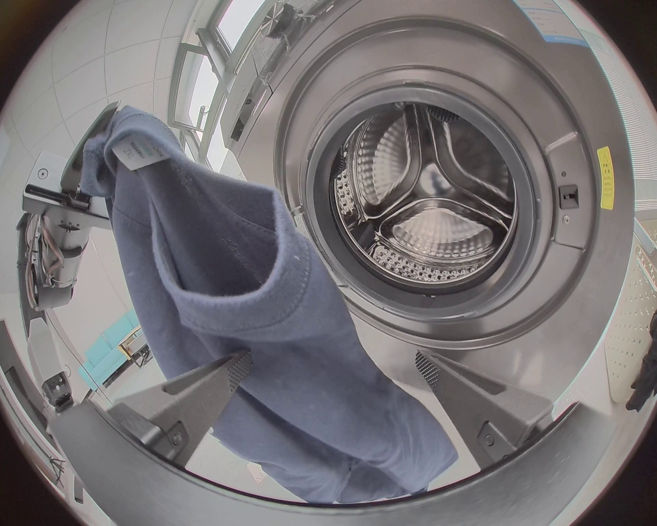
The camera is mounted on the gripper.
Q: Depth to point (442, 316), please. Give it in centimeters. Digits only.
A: 23.1
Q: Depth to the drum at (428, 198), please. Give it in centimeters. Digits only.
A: 41.1
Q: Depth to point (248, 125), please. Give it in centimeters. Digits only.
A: 25.9
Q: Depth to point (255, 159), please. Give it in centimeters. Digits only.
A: 30.7
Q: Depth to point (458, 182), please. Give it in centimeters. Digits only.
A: 33.4
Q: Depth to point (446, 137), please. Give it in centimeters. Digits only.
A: 29.9
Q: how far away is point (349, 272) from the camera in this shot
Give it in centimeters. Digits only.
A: 33.6
